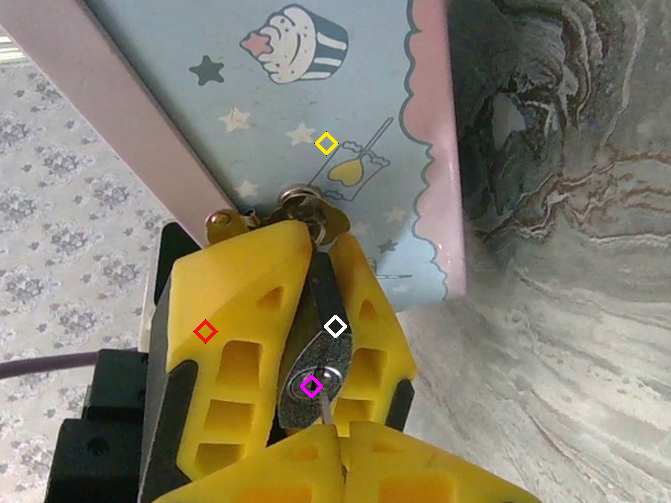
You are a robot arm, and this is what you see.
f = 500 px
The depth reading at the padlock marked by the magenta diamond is 10.9 centimeters.
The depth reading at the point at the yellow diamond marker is 11.5 centimeters.
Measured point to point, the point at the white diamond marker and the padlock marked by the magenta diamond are 1.6 centimeters apart.
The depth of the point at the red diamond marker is 10.3 centimeters.
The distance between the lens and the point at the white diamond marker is 10.3 centimeters.
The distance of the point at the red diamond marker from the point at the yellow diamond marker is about 5.0 centimeters.
